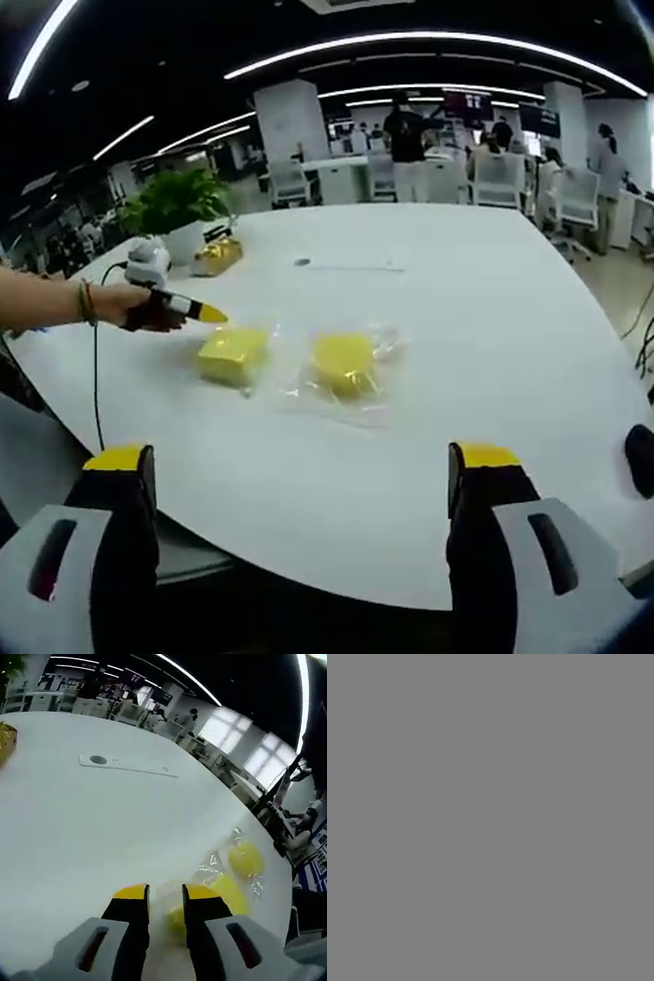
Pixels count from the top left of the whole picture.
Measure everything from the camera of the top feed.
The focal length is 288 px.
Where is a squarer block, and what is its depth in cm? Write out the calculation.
Location: (232, 355)
Opposite edges: (196, 357), (267, 357)
Size in pixels = 267 - 196 = 71 px
Physical size ≈ 10.6 cm
Depth = focal length × physical size / size in pixels = 288 × 10.6 / 71 = 43.0 cm
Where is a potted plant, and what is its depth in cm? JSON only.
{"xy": [177, 200], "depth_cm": 77.5}
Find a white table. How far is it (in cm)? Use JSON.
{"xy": [463, 355], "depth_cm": 35.3}
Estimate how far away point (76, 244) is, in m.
4.346
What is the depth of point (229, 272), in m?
0.766
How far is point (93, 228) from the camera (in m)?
4.384
